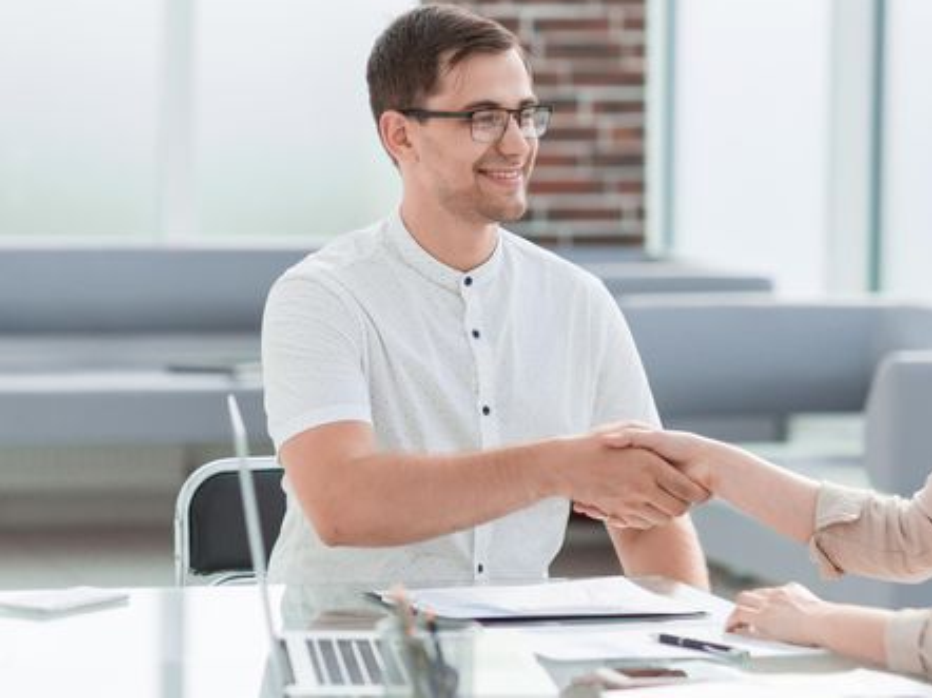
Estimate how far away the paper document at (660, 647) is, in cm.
317.6
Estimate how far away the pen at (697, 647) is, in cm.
315.6
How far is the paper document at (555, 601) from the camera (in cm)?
333.0
